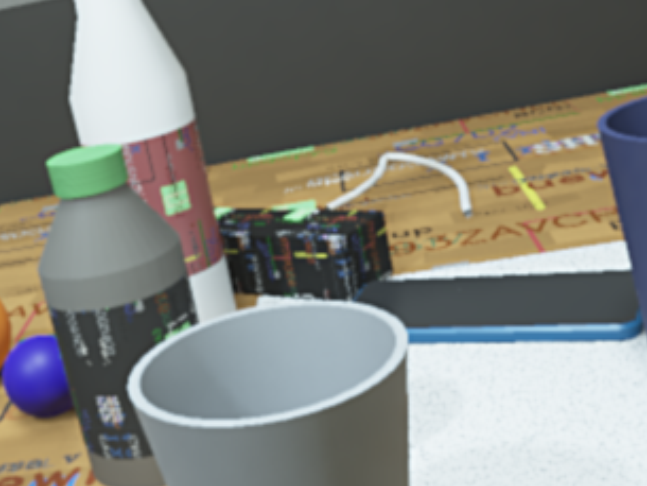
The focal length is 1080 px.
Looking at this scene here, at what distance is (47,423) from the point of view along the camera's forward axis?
50.1 cm

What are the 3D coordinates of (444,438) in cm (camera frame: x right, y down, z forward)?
(4.6, 7.7, 43.2)

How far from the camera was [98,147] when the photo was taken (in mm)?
420

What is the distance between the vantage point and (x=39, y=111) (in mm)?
937

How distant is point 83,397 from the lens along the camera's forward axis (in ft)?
1.38

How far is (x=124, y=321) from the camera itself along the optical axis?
0.40m

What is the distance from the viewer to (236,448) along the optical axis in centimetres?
27.0

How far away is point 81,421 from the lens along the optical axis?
0.43m

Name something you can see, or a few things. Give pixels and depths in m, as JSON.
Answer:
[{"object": "cup", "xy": [293, 482], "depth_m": 0.275}]

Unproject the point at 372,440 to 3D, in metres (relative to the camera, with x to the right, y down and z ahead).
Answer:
(0.012, 0.051, 0.282)

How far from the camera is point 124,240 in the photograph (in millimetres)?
403
